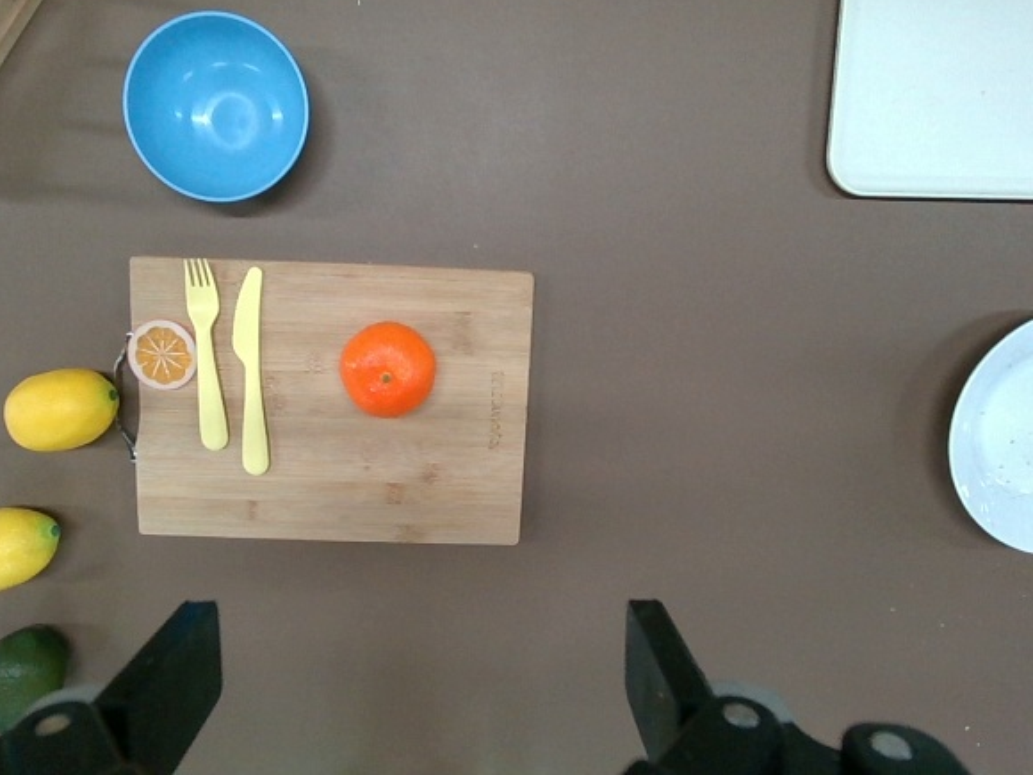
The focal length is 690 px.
Q1. If the orange at (385,360) and the cutting board at (424,476) were moved into a crowded drawer, which would need the larger clear patch, the cutting board at (424,476) or the orange at (385,360)?
A1. the cutting board

Q2. Say someone nudges the blue bowl at (216,97) straight away from the middle of the picture. Would it slide left or right?
A2. left

Q3. Would the horizontal pixel coordinate of the centre be larger than that of the blue bowl at (216,97)?
A3. yes

Q4. Suppose the right arm holds the orange at (385,360) and the left arm holds the blue bowl at (216,97), each across its width. Which arm has its fingers farther apart, left arm or right arm?
A4. left arm

